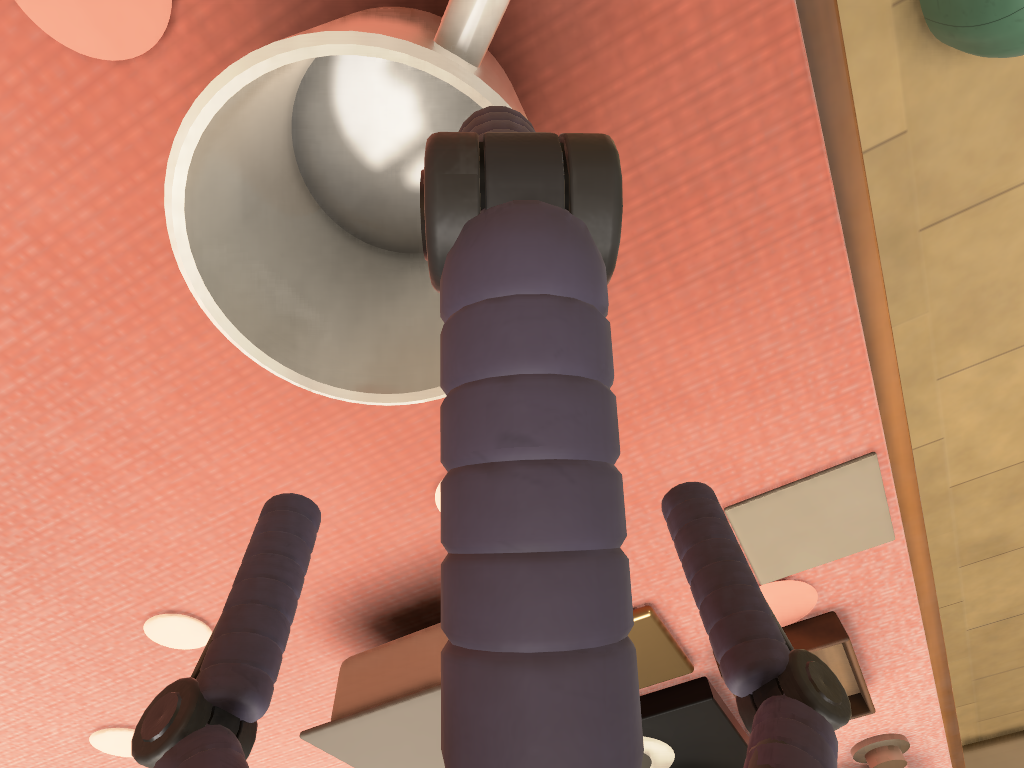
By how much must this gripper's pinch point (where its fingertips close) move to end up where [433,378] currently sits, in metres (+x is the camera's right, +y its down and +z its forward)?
(-0.018, -0.009, 0.034)

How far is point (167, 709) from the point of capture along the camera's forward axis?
0.335 feet

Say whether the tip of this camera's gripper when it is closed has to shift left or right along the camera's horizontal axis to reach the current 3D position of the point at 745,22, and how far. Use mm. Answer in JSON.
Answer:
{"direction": "right", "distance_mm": 82}

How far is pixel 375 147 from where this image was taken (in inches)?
8.18

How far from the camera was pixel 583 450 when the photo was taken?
0.040 meters

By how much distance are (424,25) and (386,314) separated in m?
0.084

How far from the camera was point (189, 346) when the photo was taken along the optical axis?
0.846ft

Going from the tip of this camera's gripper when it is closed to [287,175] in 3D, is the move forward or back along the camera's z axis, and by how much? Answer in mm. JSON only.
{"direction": "forward", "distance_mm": 68}

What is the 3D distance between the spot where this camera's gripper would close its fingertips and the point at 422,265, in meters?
0.111

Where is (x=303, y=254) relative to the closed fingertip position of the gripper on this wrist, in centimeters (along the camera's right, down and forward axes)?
(-6.4, -4.9, 6.2)

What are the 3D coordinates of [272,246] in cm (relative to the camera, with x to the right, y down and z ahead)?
(-7.2, -4.1, 17.7)

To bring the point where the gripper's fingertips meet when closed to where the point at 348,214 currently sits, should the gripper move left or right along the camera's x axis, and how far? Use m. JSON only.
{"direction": "left", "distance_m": 0.058}

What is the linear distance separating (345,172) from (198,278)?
0.091 metres

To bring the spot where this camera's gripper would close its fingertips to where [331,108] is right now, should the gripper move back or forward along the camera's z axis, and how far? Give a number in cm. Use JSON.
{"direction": "forward", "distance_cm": 6.9}

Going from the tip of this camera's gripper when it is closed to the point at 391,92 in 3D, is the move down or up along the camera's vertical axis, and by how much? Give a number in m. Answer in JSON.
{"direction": "up", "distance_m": 0.105}

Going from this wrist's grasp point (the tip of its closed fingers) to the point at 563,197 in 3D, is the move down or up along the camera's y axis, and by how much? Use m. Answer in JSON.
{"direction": "up", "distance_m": 0.022}

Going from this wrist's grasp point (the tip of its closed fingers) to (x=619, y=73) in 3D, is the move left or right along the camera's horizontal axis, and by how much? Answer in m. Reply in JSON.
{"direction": "right", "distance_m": 0.041}

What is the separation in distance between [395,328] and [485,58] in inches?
3.22

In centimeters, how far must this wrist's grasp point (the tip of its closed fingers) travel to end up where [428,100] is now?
12.7

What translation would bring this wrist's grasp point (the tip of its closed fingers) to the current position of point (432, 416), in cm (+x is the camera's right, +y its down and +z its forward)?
(-3.5, 0.9, 15.8)
